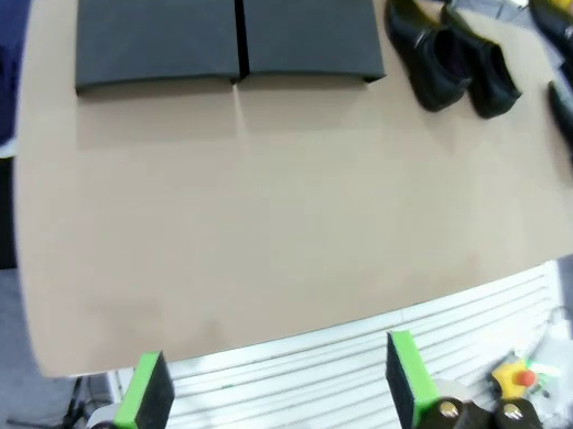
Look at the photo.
Has the stand seen at (227, 24) got more than 9in of space between it and the camera? Reply YES or NO. YES
Estimate the distance from the camera to pixel (549, 275). 34.7in
How far does the camera sit from pixel (21, 26)? 26.0in
Does pixel (143, 30) or pixel (509, 28) sit farther from the camera? Pixel (509, 28)
